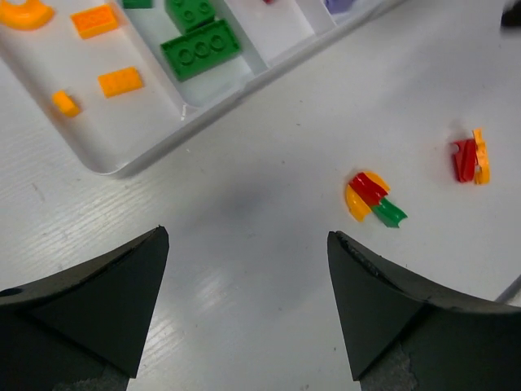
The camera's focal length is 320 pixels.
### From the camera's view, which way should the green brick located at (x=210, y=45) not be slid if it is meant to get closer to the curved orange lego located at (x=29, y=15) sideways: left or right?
Right

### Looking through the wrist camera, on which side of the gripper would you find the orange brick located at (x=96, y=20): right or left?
Left

